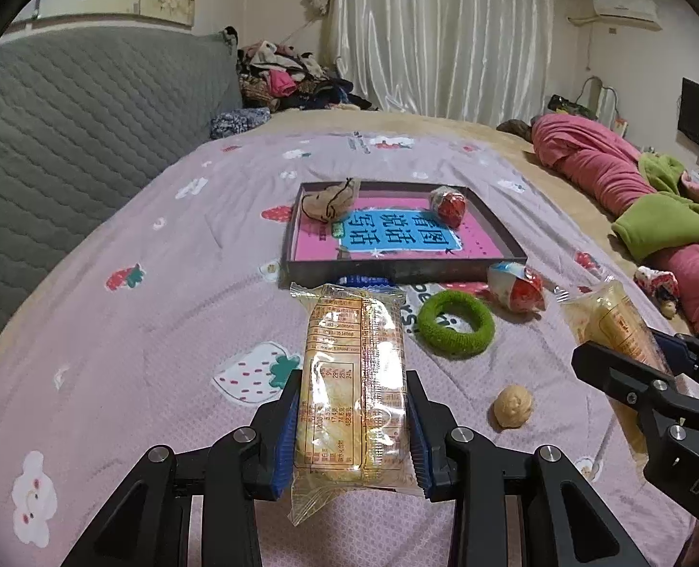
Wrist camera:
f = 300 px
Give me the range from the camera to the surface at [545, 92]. 2.123 meters
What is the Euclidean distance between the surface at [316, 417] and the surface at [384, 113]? 1.638 meters
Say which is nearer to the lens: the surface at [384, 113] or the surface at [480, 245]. the surface at [480, 245]
